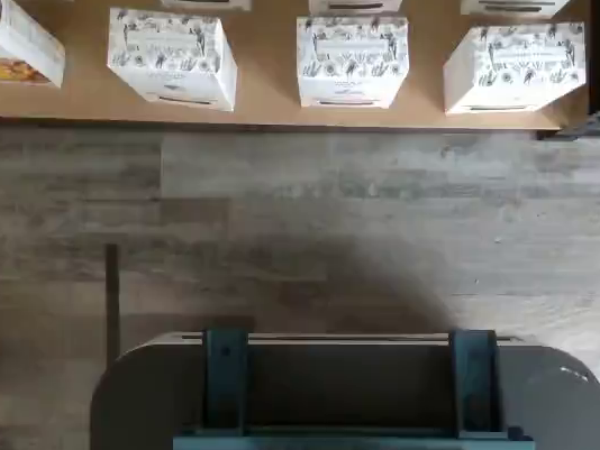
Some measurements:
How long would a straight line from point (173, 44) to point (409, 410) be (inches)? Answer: 18.1 inches
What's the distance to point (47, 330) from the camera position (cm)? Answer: 100.8 centimeters
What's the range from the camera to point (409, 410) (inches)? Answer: 25.8 inches
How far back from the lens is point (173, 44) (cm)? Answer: 75.0 centimeters
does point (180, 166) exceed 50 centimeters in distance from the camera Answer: Yes
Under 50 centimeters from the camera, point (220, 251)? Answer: No
